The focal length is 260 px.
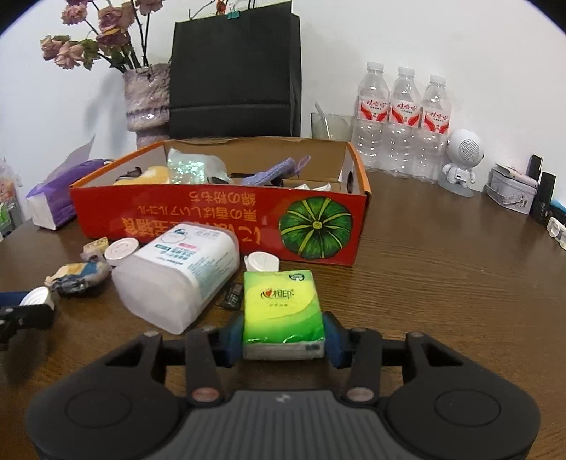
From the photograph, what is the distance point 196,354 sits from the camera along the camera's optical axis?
0.250ft

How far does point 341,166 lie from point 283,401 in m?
0.400

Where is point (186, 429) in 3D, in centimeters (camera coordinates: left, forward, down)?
(2.0, 4.2, 3.6)

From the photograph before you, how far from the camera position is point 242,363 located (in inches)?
5.80

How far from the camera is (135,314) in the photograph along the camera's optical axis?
180mm

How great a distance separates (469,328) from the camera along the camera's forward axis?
0.560 feet

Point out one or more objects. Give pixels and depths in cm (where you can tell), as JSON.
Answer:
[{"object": "green tissue pack", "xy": [283, 311], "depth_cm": 14.5}, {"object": "glass", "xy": [330, 125]}, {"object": "white flip cap", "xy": [263, 261], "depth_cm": 22.1}]

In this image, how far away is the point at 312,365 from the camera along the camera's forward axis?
0.148 m

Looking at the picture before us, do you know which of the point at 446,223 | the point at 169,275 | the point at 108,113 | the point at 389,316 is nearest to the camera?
the point at 169,275

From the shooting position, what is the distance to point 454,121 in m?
0.423

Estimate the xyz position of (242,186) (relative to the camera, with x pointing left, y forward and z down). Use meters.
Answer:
(0.033, 0.202, -0.054)

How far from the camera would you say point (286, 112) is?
406mm

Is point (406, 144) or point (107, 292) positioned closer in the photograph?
point (107, 292)

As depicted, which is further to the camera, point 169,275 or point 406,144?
point 406,144

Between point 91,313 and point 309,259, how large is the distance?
0.201 metres

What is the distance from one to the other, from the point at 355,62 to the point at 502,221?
0.421 metres

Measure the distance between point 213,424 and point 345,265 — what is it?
0.666 ft

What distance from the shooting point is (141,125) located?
466 millimetres
